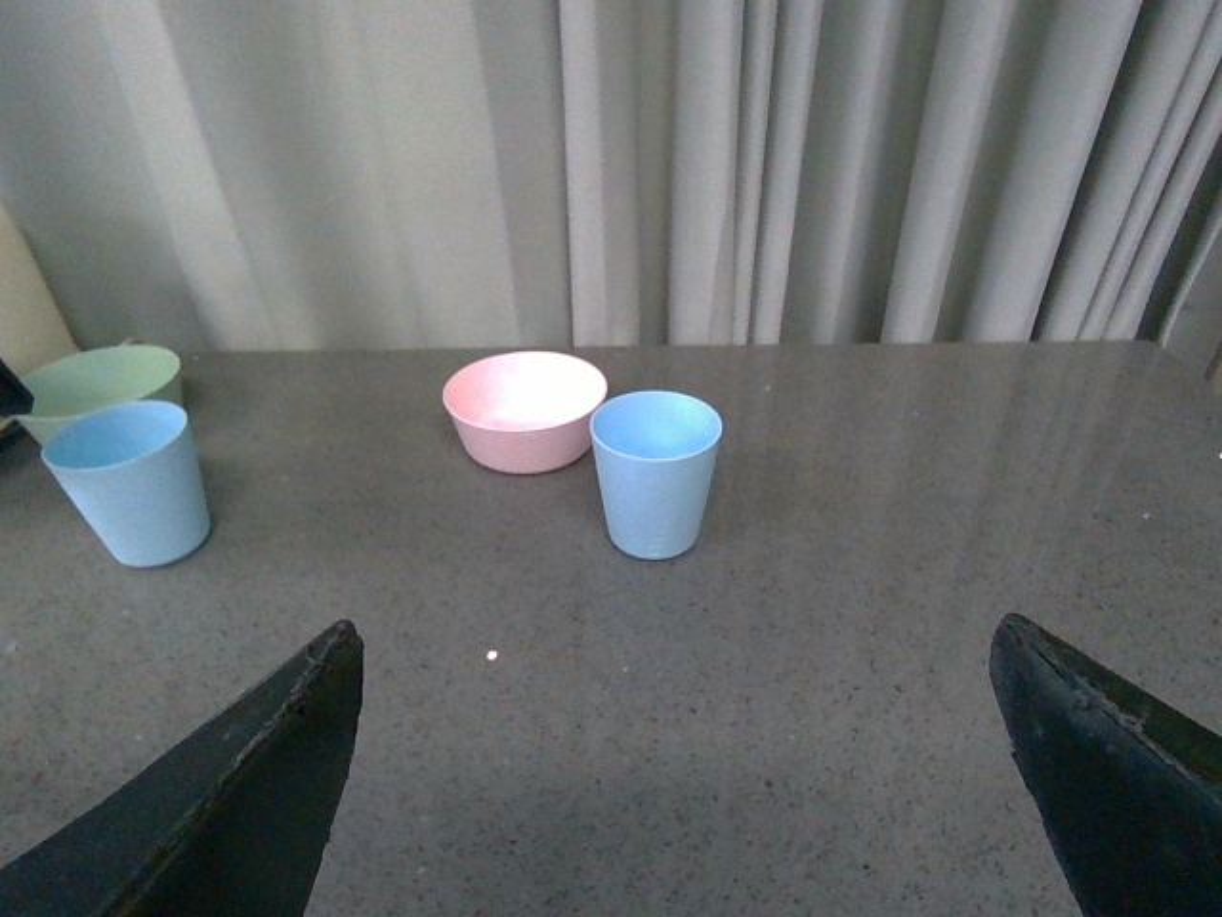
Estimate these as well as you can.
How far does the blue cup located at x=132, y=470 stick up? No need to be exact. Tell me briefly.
I'd say 3 in.
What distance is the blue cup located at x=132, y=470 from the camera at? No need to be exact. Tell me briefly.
Somewhere near 16 in.
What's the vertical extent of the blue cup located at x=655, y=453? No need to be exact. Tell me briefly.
It's 3 in tall.
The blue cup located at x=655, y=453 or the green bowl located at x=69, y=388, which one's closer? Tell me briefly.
the blue cup
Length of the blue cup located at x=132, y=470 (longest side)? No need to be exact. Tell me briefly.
Roughly 4 in.
